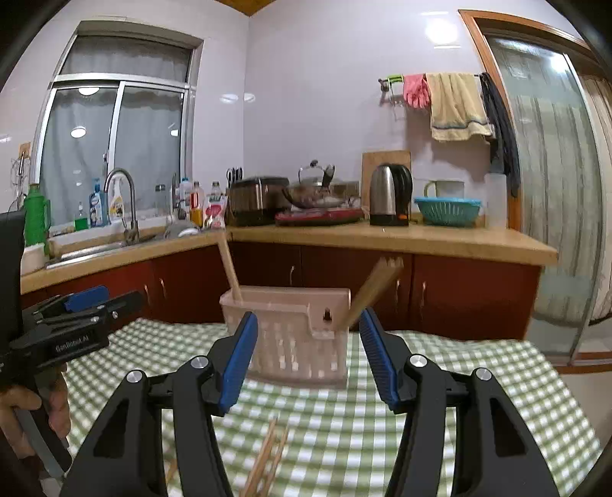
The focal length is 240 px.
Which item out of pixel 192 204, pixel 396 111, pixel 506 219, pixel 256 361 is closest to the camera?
pixel 256 361

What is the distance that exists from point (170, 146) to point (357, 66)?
52.54 inches

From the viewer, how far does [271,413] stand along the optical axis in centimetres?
27.6

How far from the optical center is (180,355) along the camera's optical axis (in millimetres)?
401

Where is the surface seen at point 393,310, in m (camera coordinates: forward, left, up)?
(0.629, -0.242, -0.150)

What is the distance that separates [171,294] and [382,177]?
0.87 metres

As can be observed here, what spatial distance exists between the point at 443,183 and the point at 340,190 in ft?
1.39

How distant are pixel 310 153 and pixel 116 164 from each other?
1.24 metres

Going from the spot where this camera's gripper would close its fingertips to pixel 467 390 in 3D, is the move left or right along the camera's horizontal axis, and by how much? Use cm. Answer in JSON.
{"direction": "right", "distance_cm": 6.0}

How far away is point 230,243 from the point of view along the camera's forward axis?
958mm

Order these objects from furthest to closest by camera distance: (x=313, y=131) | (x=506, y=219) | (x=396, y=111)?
(x=313, y=131) → (x=396, y=111) → (x=506, y=219)

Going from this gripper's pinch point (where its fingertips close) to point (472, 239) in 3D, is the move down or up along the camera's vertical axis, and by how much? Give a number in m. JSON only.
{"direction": "up", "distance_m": 0.084}

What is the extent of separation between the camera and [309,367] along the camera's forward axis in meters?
0.32

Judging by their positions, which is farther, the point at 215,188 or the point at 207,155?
the point at 207,155

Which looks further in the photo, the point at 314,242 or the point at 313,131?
the point at 313,131

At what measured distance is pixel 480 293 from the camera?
47.5 centimetres

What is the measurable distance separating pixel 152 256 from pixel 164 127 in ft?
3.94

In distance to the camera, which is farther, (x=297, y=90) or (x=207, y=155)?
(x=207, y=155)

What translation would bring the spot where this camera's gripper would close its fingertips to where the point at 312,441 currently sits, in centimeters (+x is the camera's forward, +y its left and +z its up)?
(9.6, -0.4, -19.1)

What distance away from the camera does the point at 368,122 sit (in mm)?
1069

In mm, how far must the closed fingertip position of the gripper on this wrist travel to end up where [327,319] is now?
237

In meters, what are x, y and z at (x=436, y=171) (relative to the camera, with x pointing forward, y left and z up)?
(0.939, -0.609, 0.412)

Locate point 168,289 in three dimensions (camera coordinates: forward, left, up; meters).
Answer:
(0.733, 0.502, -0.114)

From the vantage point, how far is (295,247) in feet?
2.56

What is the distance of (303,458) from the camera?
0.652ft

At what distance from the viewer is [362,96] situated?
104.2cm

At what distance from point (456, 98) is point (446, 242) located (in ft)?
2.58
